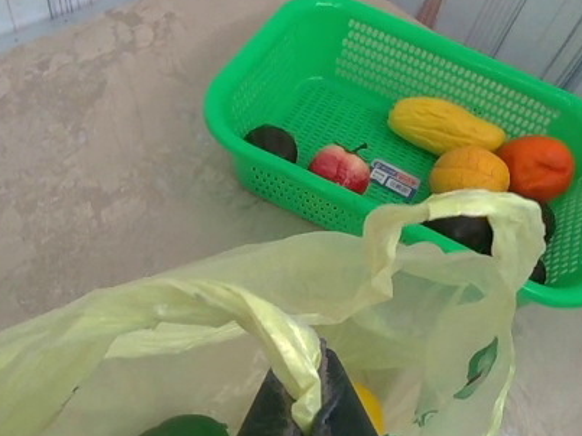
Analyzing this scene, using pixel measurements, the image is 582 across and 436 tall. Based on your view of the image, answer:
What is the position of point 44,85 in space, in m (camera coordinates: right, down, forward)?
(-0.262, -0.140, 0.589)

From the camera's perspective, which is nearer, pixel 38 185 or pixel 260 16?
pixel 38 185

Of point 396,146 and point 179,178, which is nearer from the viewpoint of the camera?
point 179,178

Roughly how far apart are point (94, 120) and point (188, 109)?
0.10 meters

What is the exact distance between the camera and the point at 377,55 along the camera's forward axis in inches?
24.54

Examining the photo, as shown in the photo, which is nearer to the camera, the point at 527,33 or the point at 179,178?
the point at 179,178

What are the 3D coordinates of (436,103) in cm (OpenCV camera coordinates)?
(15.7, -12.3, 59.7)

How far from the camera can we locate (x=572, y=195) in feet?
1.86

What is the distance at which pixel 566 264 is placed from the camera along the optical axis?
1.649ft

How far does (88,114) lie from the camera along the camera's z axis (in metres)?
0.58

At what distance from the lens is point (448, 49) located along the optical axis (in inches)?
23.27

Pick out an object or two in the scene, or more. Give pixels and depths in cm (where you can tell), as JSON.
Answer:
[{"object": "orange fruit", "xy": [537, 165], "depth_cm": 56.0}, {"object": "bench", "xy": [57, 158], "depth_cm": 54.0}, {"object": "dark fruit", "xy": [270, 143]}, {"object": "basket", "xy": [273, 57], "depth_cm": 56.1}, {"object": "red-pink apple", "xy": [340, 168], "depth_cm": 52.5}, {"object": "plastic bag", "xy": [418, 316]}]

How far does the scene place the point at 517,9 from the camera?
2.413ft

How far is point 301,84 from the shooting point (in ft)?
2.11

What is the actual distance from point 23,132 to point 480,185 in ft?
1.47

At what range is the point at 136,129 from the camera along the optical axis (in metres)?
0.58

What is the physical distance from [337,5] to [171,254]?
322 millimetres

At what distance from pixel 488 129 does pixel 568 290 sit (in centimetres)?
21.4
